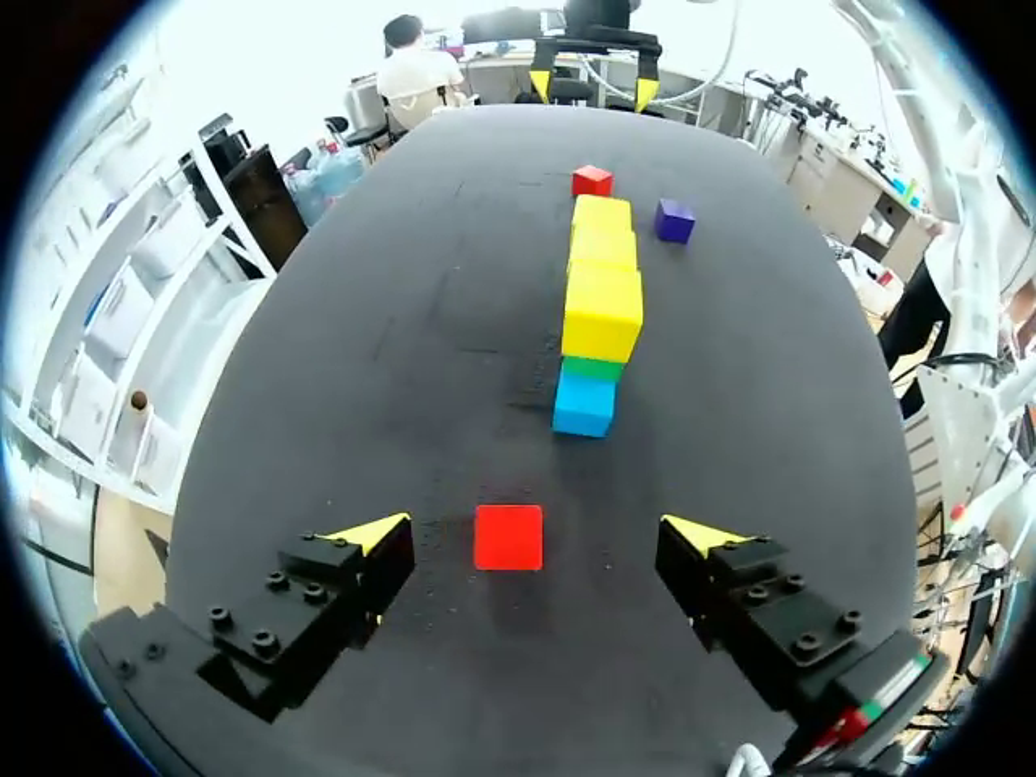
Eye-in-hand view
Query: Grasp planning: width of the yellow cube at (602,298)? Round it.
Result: around 3 centimetres
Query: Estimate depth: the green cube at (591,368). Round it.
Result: around 16 centimetres
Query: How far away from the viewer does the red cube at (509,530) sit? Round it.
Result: around 15 centimetres
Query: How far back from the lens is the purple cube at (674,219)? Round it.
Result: around 26 centimetres
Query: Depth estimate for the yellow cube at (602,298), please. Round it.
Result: around 13 centimetres
